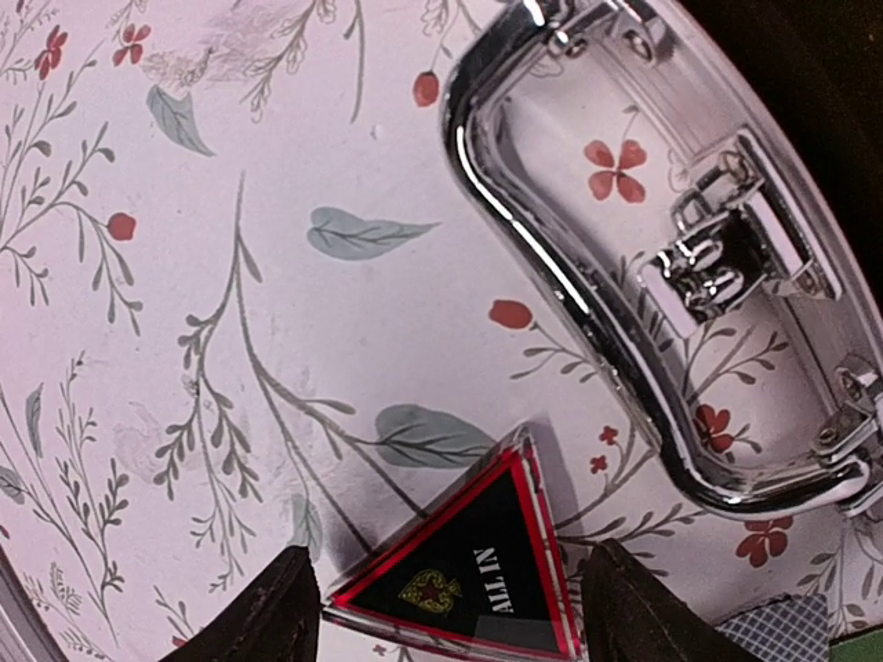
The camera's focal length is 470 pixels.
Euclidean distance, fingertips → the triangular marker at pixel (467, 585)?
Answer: 0.5 centimetres
